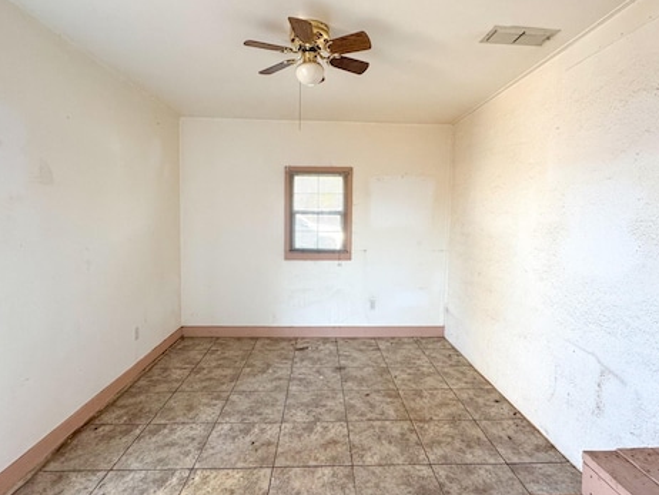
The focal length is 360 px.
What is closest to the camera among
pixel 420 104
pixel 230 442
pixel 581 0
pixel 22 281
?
pixel 581 0

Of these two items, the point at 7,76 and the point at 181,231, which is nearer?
the point at 7,76

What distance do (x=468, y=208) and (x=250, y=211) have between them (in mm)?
2495

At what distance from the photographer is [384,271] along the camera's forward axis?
4438 millimetres

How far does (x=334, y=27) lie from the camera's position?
204cm

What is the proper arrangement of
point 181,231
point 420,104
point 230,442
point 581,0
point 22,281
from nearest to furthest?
point 581,0, point 22,281, point 230,442, point 420,104, point 181,231

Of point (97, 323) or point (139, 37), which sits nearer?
point (139, 37)

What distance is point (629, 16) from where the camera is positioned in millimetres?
1719

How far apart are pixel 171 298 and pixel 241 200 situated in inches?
54.0

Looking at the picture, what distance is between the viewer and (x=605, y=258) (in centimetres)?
189

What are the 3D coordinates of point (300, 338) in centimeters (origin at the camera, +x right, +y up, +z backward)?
(-35, -110, -445)

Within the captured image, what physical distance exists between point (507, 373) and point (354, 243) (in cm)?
213

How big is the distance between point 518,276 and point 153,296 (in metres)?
3.35

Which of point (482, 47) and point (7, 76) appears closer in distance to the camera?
point (7, 76)

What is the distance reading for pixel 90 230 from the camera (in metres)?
2.63

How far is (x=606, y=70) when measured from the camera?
6.15ft

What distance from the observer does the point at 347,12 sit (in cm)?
187

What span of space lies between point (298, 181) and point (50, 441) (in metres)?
3.19

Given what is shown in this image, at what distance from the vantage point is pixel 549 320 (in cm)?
237

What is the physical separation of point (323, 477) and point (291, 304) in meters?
2.48

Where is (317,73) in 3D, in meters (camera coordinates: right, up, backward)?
(-0.07, 1.03, -2.11)

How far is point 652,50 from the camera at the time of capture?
1.60 m

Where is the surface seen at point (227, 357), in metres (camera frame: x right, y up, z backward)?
(-1.07, -1.15, -3.88)
